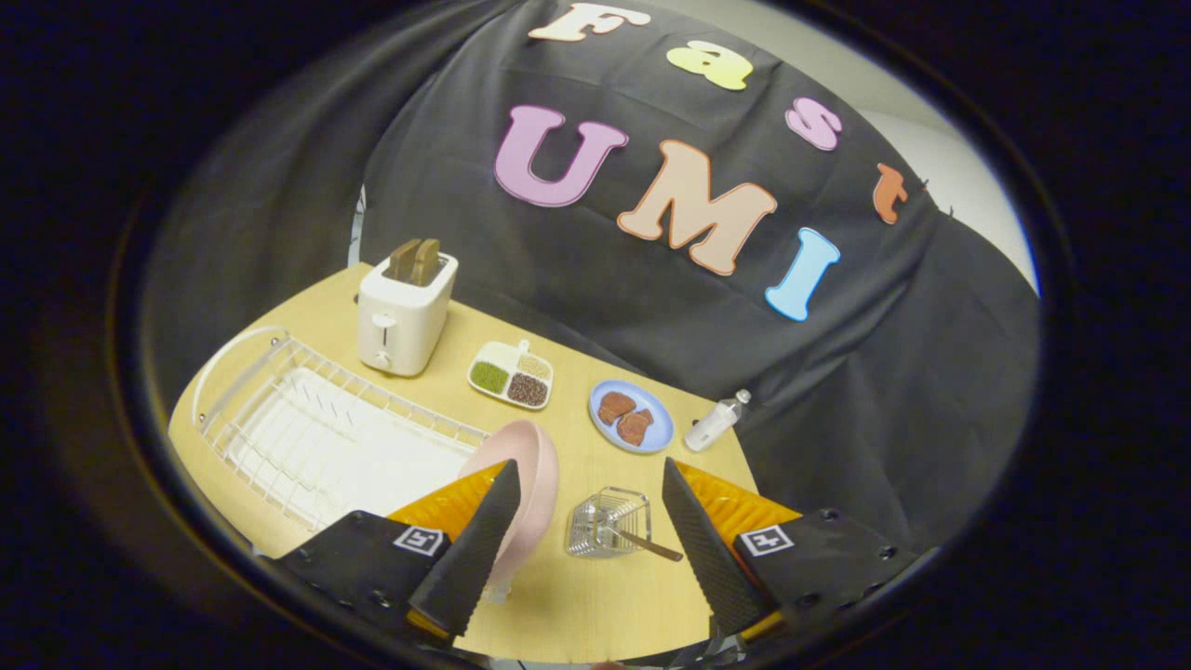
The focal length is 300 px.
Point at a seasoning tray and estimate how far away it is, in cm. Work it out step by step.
Position in the image: (510, 375)
Edges: (475, 357), (552, 383)
Apparent size = √((552 - 475)² + (383 - 357)²) = 81 px
Actual size ≈ 17.0 cm
Depth = focal length · actual size / apparent size = 300 · 17.0 / 81 = 63.0 cm
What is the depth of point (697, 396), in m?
0.894
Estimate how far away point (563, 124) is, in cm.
55.0
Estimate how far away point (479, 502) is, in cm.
9.6
